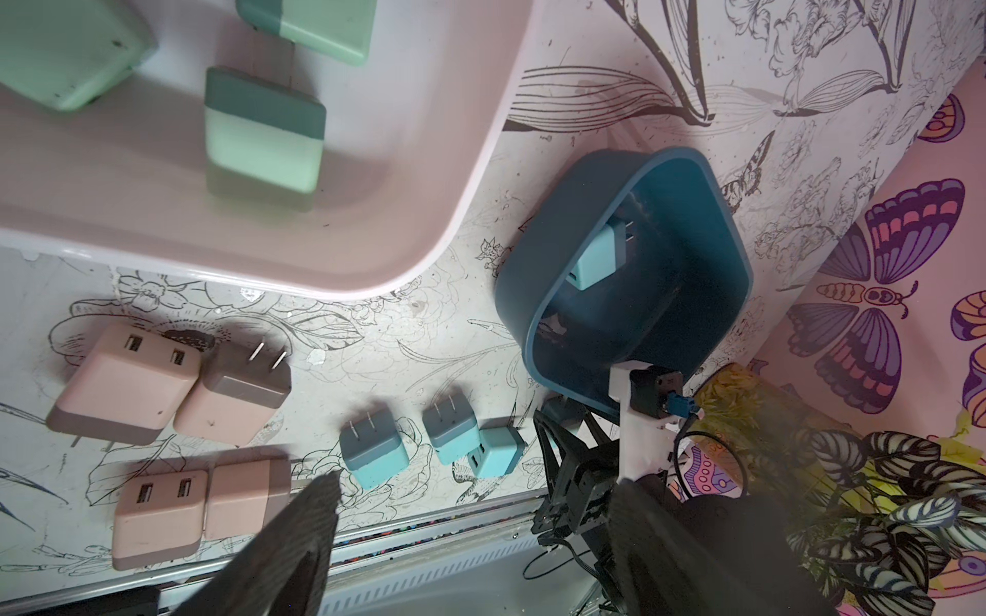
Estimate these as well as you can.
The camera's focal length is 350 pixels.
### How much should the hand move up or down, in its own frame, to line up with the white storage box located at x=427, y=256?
up 3.6 cm

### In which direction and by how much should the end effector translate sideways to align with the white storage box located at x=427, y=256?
left 2.2 cm

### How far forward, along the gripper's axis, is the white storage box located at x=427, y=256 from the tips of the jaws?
~8.2 cm

